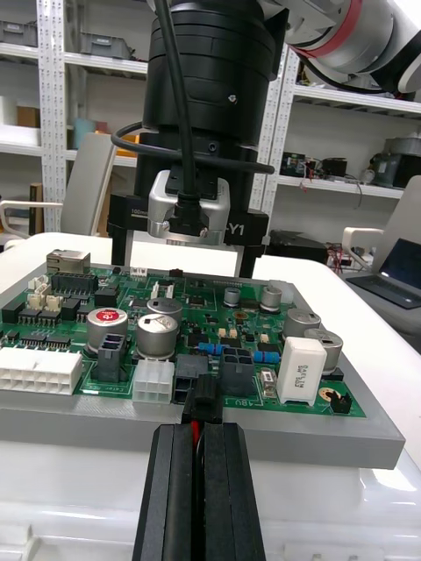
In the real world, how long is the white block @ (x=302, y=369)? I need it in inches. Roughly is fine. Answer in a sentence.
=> From one end to the other, the white block @ (x=302, y=369) is roughly 1 inch.
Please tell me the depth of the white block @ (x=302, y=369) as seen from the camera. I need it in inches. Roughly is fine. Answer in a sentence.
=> The camera is separated from the white block @ (x=302, y=369) by 5 inches.
